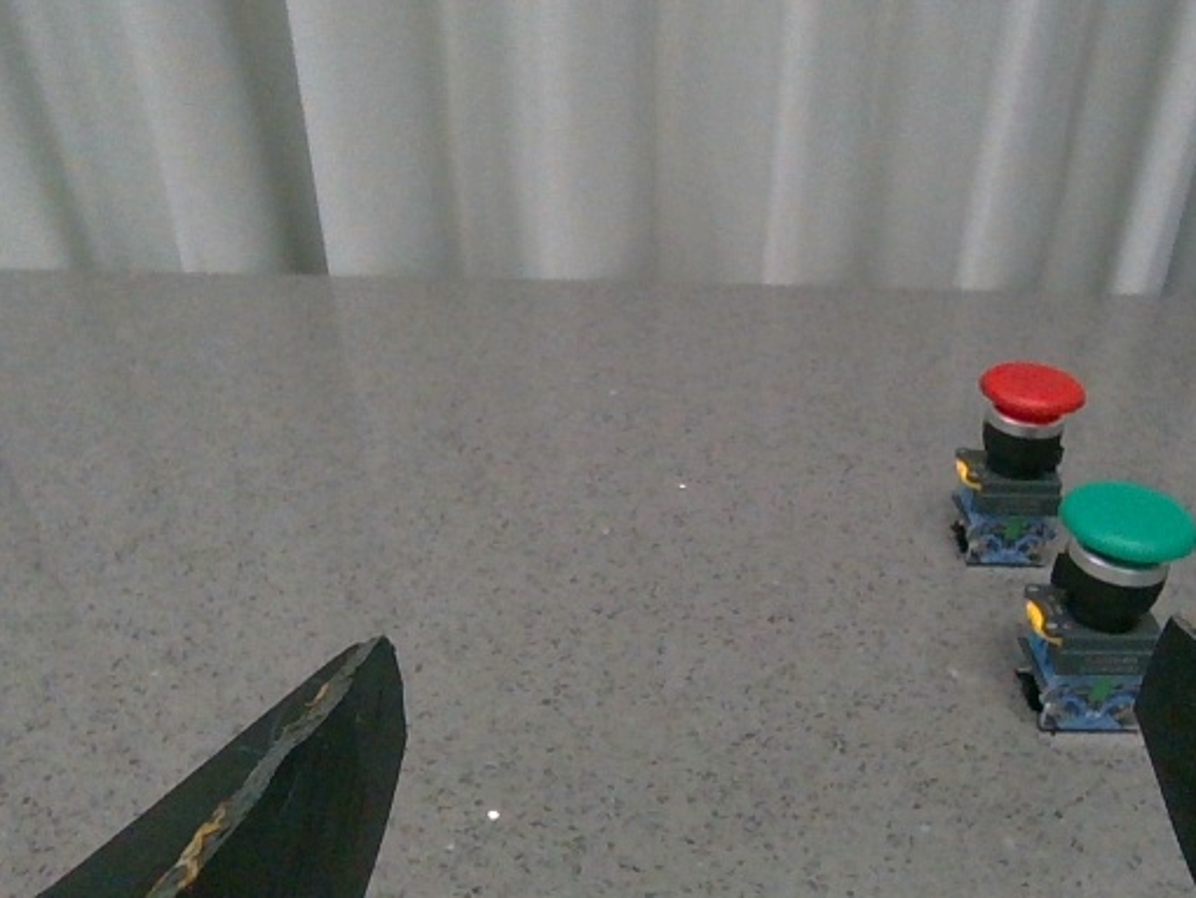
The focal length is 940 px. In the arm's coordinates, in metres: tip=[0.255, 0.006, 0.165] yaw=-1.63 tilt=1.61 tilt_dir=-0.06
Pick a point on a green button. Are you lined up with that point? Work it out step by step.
Green button: at (1129, 521)
Going straight down, the gripper lands: below the image
Offset right in the image ≈ 0.122 m
Offset up in the image ≈ 0.144 m
Image right, in the arm's axes = (cos(yaw), sin(yaw)) = (cos(-1.63), sin(-1.63)) = (-0.059, -0.998)
Image up, in the arm's axes = (-sin(yaw), cos(yaw)) = (0.998, -0.059)
Move = offset right · image right + offset up · image up = 0.122 · (-0.059, -0.998) + 0.144 · (0.998, -0.059) = (0.137, -0.130) m
Target = tip + move = (0.255, 0.006) + (0.137, -0.130) = (0.392, -0.124) m
Distance to move = √(0.137² + (-0.130)²) = 0.189 m
Lined up (within 0.02 m)? 0.189 ≥ 0.02, so no
